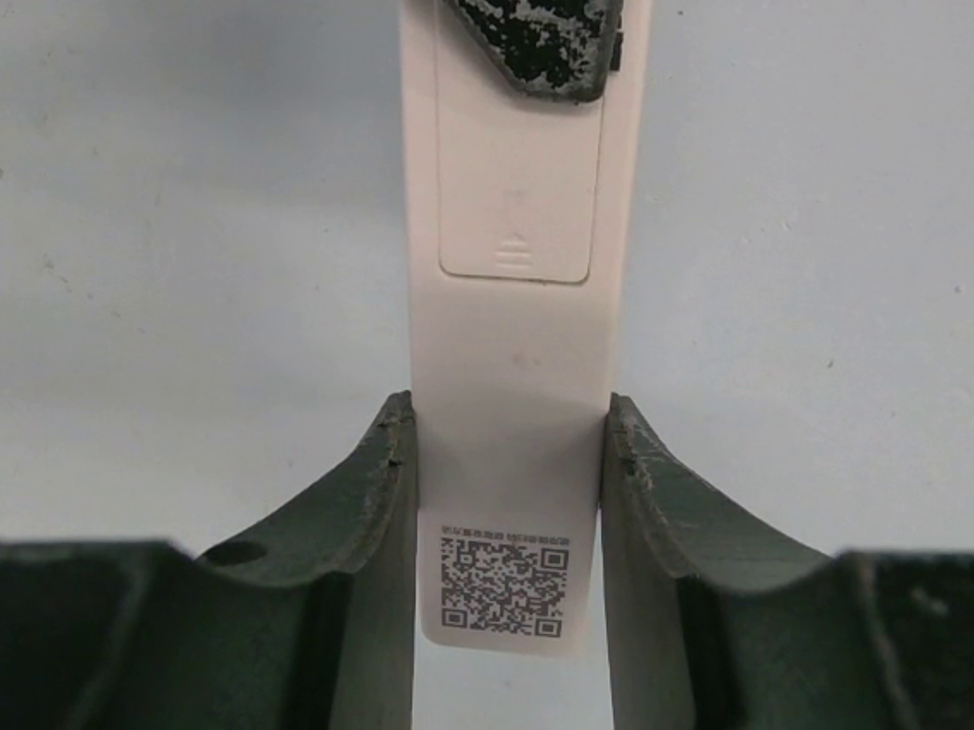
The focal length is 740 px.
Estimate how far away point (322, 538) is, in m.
0.08
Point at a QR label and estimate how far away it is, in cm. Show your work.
Position in the image: (502, 567)
Edges: (441, 577), (566, 589)
Apparent size = √((566 - 441)² + (589 - 577)²) = 126 px
Actual size ≈ 2.5 cm
Distance from the camera = focal length × actual size / apparent size = 740 × 2.5 / 126 = 14.7 cm
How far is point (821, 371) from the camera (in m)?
0.25
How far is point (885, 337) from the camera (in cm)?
24.4
